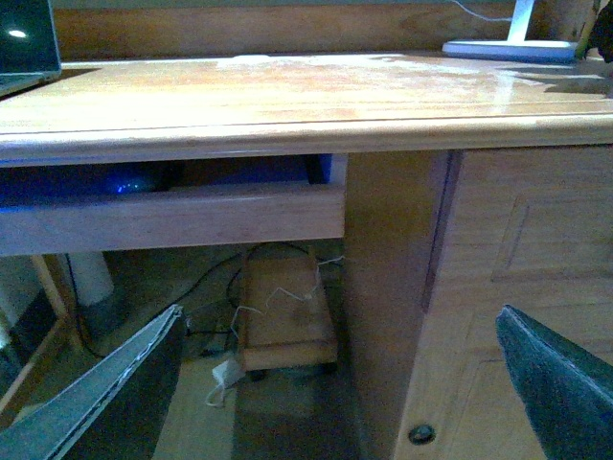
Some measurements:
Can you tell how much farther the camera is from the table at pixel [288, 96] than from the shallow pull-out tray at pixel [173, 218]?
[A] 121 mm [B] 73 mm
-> [B]
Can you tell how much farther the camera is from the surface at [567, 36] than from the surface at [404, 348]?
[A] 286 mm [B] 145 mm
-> [B]
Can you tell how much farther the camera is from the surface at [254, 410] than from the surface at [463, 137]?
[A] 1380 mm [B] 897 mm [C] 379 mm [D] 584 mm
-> [D]
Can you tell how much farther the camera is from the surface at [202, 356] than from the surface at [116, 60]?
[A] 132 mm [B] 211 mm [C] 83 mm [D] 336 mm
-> [D]
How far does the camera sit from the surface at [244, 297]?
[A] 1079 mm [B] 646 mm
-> [A]
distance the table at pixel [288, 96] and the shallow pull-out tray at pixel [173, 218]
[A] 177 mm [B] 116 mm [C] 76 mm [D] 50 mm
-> [A]
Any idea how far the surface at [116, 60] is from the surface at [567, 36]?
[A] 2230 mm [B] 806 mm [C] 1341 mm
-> [B]
